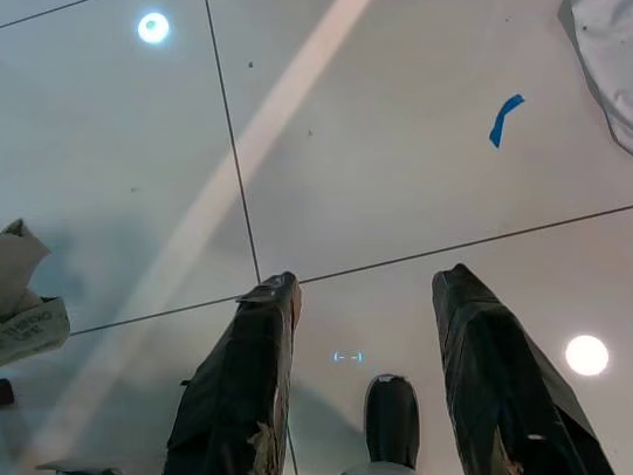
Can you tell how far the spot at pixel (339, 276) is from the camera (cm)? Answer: 70.0 centimeters.
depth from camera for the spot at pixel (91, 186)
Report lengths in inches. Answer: Around 31.2 inches.
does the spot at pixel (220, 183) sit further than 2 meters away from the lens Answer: no
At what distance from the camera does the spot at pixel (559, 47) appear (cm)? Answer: About 69.7 centimeters from the camera.
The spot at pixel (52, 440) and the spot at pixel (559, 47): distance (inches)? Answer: I get 38.8 inches.
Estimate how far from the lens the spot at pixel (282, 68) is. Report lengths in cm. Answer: Looks like 75.7 centimeters.
